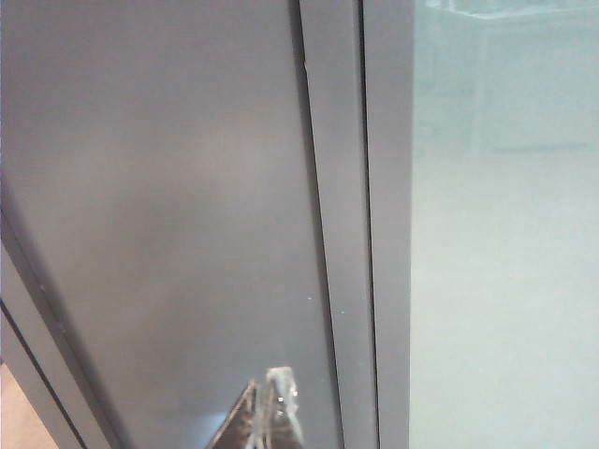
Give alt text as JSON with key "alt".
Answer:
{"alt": "A plain grey panel with narrow vertical strips beside a pale greenish glassy surface, with a gripper tip at the bottom"}
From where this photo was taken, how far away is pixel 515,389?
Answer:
Looks like 40.5 centimeters.
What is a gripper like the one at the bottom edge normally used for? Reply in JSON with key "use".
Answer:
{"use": "grasping and holding objects"}
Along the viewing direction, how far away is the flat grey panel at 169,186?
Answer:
26.7 centimeters from the camera.
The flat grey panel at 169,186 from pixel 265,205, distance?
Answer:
My estimate is 6.1 centimeters.
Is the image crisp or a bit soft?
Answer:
A bit soft and grainy
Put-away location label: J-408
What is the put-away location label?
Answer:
J-408
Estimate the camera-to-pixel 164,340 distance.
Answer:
Close to 32.9 centimeters.
